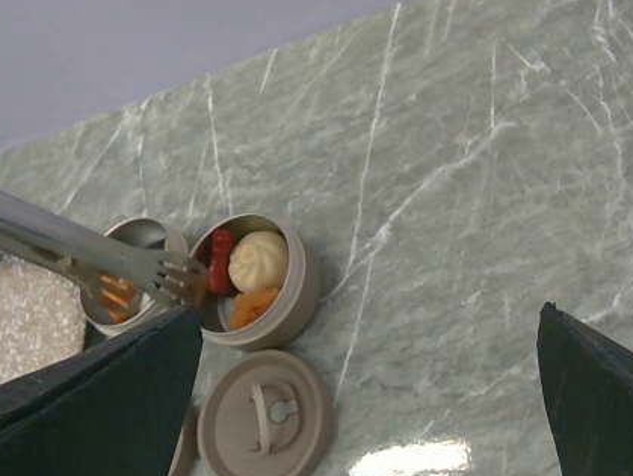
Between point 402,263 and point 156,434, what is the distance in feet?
1.272

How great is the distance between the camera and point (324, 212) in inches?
22.03

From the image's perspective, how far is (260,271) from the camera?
517 mm

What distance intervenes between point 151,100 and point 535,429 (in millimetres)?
583

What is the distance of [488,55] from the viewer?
0.548 metres

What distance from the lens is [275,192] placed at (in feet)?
1.959

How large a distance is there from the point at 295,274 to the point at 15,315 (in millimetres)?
372

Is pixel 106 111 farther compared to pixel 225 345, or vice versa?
pixel 106 111

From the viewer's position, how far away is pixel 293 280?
0.482 meters

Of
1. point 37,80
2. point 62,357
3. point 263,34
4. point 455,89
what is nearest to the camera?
point 455,89

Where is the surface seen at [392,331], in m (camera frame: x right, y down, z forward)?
(0.062, 0.076, 0.478)

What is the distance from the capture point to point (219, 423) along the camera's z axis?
0.503 meters

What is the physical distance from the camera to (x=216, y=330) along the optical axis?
53.1 cm

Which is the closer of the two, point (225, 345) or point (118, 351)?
point (118, 351)

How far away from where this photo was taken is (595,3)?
51.8cm

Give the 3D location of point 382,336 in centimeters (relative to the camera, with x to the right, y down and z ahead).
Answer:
(5.4, 8.0, 48.0)

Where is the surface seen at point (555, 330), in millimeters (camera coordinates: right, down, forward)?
(53, 21, 127)

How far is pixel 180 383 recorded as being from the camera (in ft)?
0.462

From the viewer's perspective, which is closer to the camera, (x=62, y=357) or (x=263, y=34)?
(x=62, y=357)

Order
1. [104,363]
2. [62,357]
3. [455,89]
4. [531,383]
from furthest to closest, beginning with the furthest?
[62,357] > [455,89] > [531,383] > [104,363]

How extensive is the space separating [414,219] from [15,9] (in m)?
0.481

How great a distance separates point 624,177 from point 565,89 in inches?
4.00

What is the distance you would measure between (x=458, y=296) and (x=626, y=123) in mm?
198
